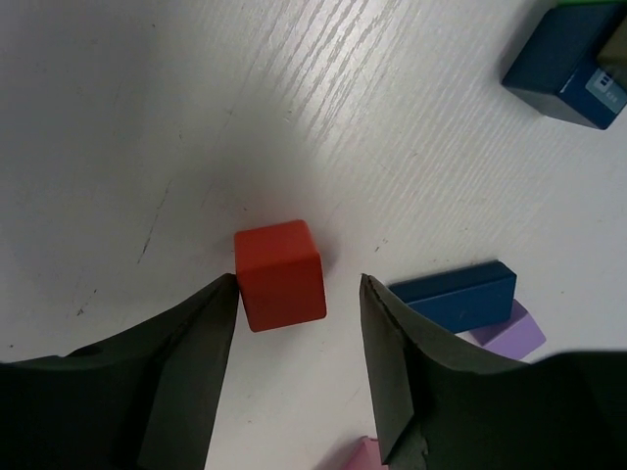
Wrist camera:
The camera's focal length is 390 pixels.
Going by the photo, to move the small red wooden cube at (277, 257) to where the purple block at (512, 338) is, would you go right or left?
right
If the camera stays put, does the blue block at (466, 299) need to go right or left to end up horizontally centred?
left
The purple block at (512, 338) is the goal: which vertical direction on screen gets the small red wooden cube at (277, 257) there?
down
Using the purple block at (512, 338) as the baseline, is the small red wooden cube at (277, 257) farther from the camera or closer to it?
closer
